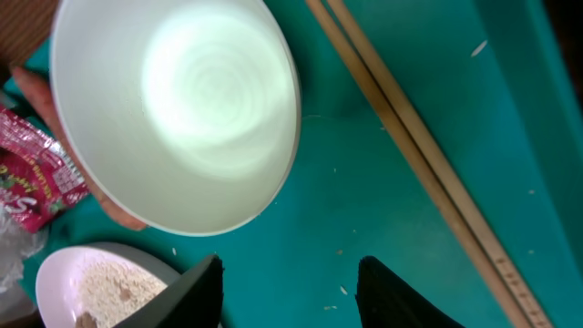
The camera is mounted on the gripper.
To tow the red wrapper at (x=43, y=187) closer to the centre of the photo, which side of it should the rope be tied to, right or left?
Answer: right
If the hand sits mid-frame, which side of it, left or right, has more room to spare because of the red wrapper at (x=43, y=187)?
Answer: right
